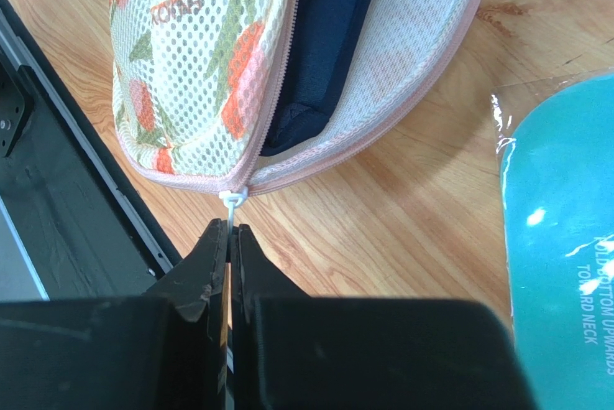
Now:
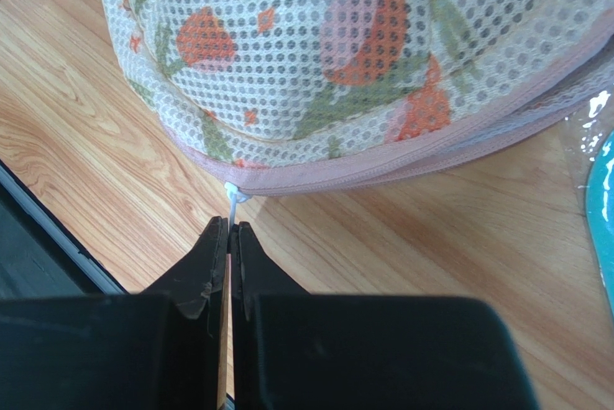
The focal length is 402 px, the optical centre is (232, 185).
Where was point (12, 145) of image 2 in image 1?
[89, 90]
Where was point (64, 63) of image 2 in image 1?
hidden
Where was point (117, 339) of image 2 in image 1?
on the gripper
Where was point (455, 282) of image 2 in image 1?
[408, 220]
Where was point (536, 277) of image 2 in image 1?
[462, 219]
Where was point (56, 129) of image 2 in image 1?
hidden
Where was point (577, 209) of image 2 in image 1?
[493, 172]
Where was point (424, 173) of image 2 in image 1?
[400, 137]
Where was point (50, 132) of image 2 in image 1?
hidden
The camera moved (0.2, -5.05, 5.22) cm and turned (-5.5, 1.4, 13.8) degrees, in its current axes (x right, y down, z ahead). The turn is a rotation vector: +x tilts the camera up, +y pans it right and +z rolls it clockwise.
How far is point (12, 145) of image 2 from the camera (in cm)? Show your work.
Same point in image 1: (89, 90)
Lens distortion: small
Corrected for the turn = (89, 90) rotated by (5.5, -1.4, -13.8) degrees = (50, 87)
Parallax in y = 87 − 145 = -58 px
Pixels from centre = 87 − 185 = -98 px
Depth = (focal length × move down − pixels from centre × move ahead) / parallax = (402 × (-5.05) − (-98) × 5.22) / (-58) = (-2030.1 − (-511.56)) / (-58) = -1518.54 / (-58) = 26.2 cm
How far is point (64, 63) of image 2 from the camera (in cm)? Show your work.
Same point in image 1: hidden, so can't triangulate
Depth ≈ 21.1 cm
